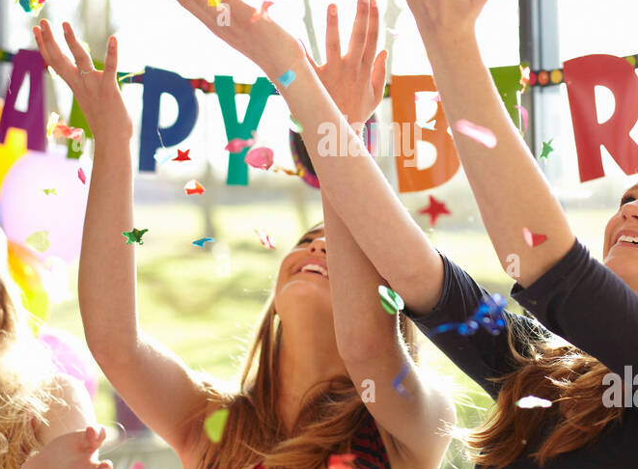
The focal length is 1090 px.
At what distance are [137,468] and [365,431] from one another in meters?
1.33

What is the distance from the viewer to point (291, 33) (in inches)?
55.2

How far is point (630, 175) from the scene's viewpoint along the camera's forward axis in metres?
1.74

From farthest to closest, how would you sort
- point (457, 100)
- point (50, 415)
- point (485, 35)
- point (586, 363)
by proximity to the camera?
point (485, 35), point (50, 415), point (586, 363), point (457, 100)

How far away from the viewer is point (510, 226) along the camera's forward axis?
4.09 ft

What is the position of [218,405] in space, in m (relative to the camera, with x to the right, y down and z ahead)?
(-0.15, 0.26, 1.71)

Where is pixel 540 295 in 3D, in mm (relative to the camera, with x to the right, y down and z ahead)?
(253, 70, 1245)

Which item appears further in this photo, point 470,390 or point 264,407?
point 470,390

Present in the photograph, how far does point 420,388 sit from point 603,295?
0.39 meters

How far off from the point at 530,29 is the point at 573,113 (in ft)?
1.34

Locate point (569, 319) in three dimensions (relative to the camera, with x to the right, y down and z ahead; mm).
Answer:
(287, 98, 1244)

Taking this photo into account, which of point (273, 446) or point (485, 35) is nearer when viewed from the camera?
point (273, 446)

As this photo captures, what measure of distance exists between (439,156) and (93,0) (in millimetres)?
1274

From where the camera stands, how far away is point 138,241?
1612 mm

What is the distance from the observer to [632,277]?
4.79 ft

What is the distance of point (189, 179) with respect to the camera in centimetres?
270

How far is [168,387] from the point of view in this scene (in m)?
1.68

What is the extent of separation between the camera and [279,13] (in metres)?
2.31

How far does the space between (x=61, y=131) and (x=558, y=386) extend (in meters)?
1.22

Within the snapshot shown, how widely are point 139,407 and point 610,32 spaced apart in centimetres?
117

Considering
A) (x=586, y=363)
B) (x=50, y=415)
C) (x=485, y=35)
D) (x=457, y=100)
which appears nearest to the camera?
(x=457, y=100)

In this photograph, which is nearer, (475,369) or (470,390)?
(475,369)

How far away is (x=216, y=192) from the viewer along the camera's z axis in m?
2.73
